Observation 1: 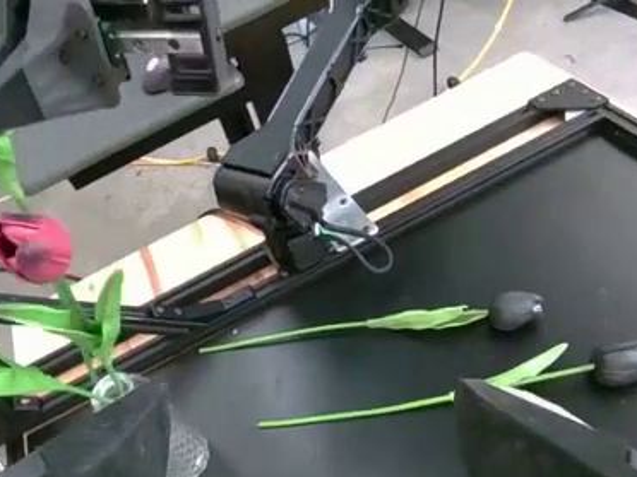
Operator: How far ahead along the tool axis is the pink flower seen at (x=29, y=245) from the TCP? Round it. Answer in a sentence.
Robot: Only counting the approach direction, the pink flower seen at (x=29, y=245) is forward of the fingertip plane by 16 cm.
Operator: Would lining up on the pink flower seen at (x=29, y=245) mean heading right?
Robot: no
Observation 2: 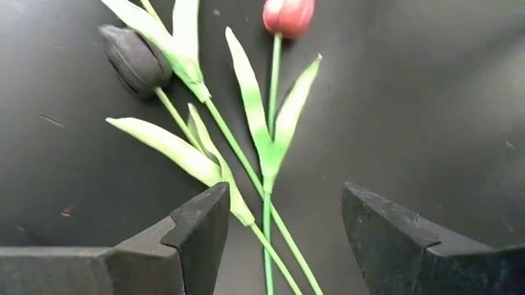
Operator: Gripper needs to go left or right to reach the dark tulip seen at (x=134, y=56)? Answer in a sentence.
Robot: To grasp the dark tulip seen at (x=134, y=56), the jaws have to slide left.
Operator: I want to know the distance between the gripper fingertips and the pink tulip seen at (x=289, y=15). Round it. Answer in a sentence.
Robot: Distance from the claw tips to the pink tulip seen at (x=289, y=15) is estimated at 14 cm.
